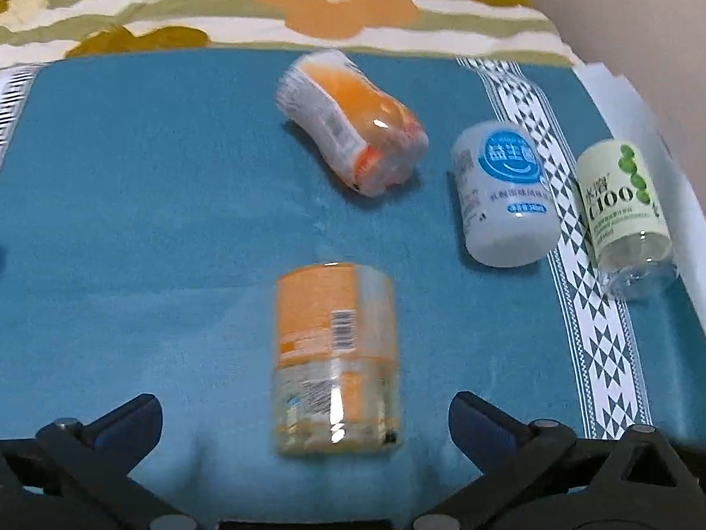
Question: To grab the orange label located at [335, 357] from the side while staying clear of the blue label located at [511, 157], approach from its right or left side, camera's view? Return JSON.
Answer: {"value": "left"}

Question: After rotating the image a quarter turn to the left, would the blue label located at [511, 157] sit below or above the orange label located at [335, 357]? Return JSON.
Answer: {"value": "above"}

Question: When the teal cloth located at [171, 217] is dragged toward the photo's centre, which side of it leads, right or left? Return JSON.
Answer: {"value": "right"}

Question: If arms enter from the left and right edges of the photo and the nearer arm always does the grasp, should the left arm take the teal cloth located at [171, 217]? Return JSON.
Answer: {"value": "yes"}

